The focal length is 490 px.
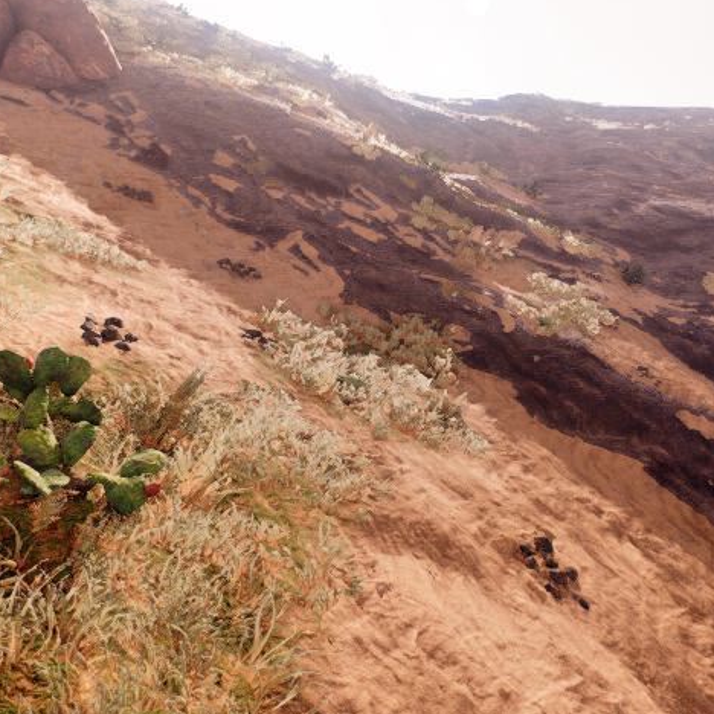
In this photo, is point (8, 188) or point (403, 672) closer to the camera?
point (403, 672)

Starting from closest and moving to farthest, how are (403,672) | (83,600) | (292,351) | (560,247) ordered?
(83,600) → (403,672) → (292,351) → (560,247)

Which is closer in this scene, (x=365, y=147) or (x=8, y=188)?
(x=8, y=188)

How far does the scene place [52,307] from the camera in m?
3.96

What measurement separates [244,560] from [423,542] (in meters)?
1.32

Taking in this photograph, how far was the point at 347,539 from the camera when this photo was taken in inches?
113

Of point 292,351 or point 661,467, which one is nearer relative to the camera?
point 292,351

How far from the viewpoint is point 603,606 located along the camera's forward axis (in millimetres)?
3419

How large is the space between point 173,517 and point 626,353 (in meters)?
8.02

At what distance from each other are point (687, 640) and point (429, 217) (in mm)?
9499

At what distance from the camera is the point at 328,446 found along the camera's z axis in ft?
12.0

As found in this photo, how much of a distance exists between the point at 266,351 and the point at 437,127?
2235 centimetres

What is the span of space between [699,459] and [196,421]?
6.50m

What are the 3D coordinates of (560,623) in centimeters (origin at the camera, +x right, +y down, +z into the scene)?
(129, 167, 305)

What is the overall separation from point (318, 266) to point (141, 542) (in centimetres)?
681

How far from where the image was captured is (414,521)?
3.38m

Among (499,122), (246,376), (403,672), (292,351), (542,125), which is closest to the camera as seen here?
(403,672)

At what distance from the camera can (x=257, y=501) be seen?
9.33 feet

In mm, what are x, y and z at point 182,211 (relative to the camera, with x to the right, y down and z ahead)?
(-3018, -2573, 8736)

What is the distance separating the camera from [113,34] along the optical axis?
1559 centimetres

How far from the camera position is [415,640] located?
2408mm

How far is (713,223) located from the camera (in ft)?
46.1

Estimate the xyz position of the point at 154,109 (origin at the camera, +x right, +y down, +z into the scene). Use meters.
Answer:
(-4.76, -5.93, 11.82)
